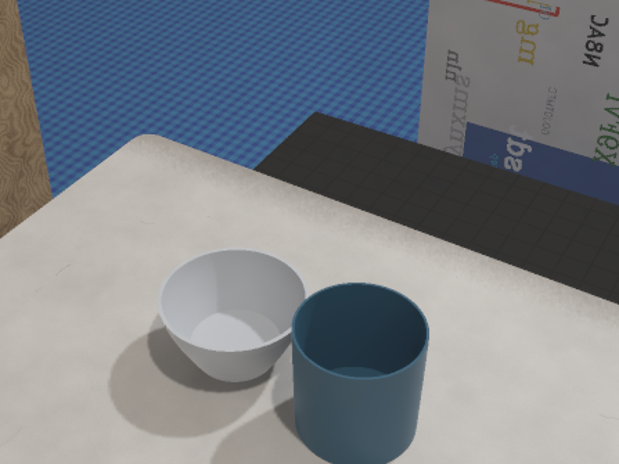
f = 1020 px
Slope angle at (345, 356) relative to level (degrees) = 89
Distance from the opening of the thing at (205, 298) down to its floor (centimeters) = 3.6
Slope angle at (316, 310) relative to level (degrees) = 89
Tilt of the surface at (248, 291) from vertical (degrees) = 25
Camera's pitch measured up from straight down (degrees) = 51
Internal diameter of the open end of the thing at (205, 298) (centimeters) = 8.2
